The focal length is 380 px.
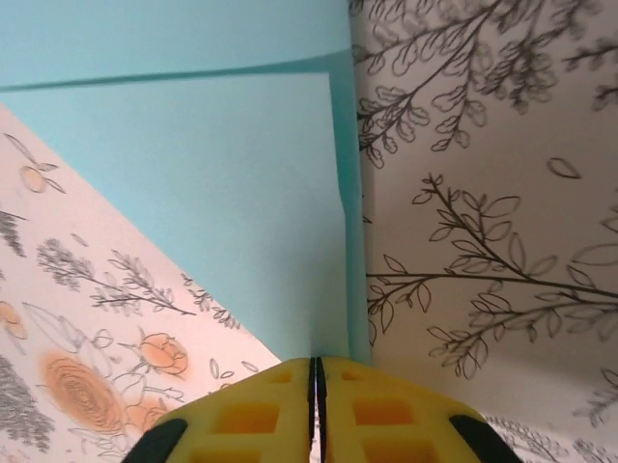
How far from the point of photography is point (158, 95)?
0.277 feet

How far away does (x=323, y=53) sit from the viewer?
7.0cm

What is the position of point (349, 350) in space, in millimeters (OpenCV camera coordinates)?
(9, 30, 94)

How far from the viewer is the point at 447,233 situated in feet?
0.25

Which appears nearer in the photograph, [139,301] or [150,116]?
[150,116]

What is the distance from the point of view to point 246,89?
0.08 meters

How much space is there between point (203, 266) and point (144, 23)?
58 mm

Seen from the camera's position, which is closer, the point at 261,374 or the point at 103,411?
the point at 261,374

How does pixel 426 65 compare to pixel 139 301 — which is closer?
pixel 426 65

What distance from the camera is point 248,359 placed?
0.11 metres

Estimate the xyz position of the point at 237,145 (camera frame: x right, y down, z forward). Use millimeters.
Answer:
(-16, -19, 82)

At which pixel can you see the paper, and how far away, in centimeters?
(193, 193), 9.2 centimeters

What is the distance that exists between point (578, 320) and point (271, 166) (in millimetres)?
69

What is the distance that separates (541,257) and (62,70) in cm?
11.5

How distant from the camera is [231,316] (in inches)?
4.10

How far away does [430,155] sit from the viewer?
7.1 cm

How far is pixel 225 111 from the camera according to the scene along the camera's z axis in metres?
0.08

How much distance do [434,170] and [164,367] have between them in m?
0.10
